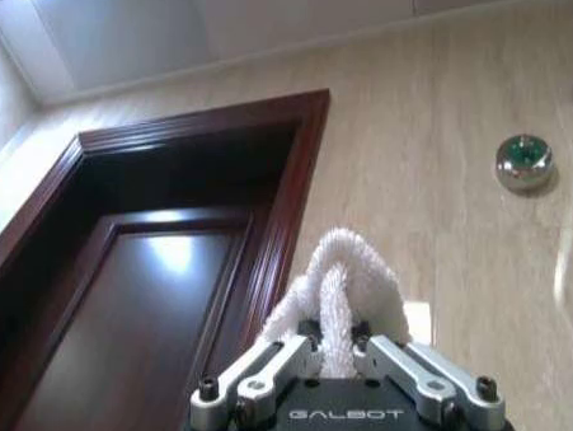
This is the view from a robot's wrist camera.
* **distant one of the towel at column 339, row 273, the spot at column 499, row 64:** the spot at column 499, row 64
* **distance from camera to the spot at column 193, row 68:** 1.358 m
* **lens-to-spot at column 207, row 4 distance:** 1.222 m
